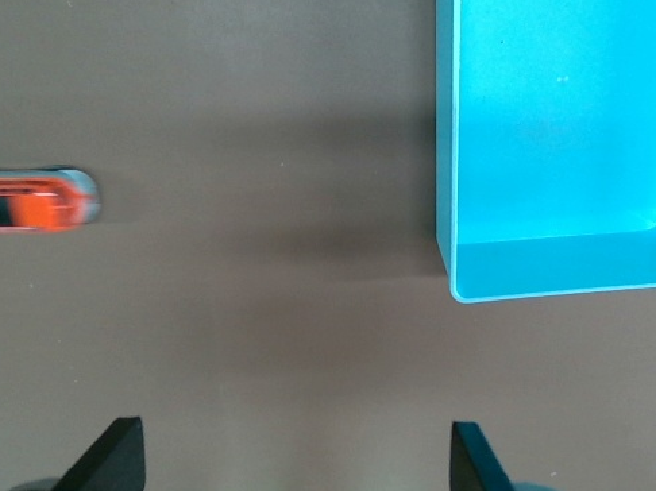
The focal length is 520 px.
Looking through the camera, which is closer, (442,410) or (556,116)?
(556,116)

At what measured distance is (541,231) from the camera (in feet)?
1.666

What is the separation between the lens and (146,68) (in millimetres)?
450

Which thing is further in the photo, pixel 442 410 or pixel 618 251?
pixel 442 410

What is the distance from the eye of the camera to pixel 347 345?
1.818 ft

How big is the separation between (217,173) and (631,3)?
0.387m

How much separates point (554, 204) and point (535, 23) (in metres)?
0.166

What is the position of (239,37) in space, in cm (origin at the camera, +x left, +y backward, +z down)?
(7.5, -44.1, -17.6)

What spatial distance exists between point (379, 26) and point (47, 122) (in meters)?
0.304

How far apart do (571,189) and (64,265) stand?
49.9 centimetres

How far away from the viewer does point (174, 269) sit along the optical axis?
0.520 metres

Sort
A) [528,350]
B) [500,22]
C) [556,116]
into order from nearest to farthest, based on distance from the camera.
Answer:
1. [500,22]
2. [556,116]
3. [528,350]

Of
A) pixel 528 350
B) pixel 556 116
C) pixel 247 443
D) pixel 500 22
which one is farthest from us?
pixel 247 443

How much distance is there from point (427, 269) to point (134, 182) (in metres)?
0.293

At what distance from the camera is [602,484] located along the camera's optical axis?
24.92 inches

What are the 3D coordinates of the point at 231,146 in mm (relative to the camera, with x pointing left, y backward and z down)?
(88, -475, -90)

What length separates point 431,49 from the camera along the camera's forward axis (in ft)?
1.464

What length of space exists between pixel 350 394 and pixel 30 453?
37.7 cm

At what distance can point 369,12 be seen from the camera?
1.428ft

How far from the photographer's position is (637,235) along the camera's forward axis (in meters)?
0.499

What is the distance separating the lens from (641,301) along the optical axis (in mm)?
539

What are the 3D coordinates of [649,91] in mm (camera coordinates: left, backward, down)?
(-288, -459, -139)

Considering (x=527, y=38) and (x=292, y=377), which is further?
(x=292, y=377)
